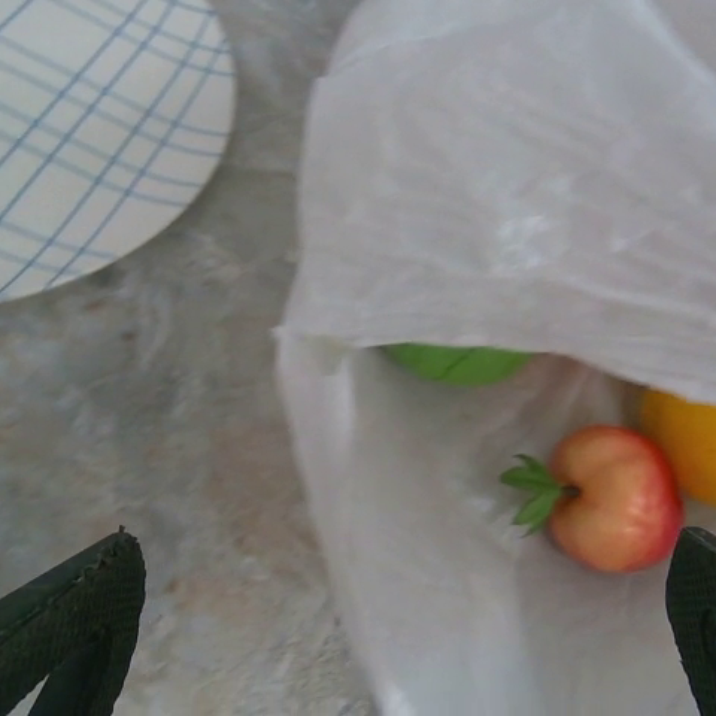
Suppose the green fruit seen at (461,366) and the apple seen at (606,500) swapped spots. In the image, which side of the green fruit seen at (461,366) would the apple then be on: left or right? Left
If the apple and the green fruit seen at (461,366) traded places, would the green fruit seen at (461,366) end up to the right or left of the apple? Right
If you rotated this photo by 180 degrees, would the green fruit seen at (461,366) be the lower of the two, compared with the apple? Yes
